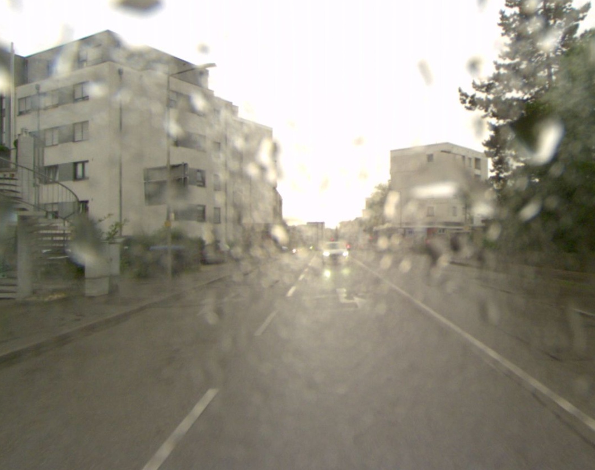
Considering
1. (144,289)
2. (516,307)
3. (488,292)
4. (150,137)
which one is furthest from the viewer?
(150,137)

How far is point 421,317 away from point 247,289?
8874 millimetres

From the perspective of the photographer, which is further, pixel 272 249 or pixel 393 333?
pixel 272 249

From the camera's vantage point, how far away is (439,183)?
3045 inches

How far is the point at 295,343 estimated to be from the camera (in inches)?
323

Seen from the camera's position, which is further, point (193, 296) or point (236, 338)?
point (193, 296)

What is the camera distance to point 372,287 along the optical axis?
1621 centimetres

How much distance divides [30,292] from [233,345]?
826cm

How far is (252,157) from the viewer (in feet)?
237

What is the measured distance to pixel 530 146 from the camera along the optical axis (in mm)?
24219

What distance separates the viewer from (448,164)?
76.2 metres

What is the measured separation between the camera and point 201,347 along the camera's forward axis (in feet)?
28.0

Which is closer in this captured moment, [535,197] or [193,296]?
[193,296]

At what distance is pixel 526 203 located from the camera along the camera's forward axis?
24.2m

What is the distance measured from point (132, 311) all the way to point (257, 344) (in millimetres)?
5216

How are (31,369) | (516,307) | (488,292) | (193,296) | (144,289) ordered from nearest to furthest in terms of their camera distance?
(31,369) < (516,307) < (488,292) < (193,296) < (144,289)

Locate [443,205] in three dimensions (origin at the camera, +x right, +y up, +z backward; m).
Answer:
(22.90, 4.65, -76.88)

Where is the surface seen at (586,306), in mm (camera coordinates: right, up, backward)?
(7088, -1737, -11705)

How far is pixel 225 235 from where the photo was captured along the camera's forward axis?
150ft

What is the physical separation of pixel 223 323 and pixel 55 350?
315 centimetres

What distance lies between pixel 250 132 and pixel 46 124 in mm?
33619

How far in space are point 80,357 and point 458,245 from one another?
5984cm

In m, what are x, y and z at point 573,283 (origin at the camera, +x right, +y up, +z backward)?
(9.86, -1.72, -17.12)
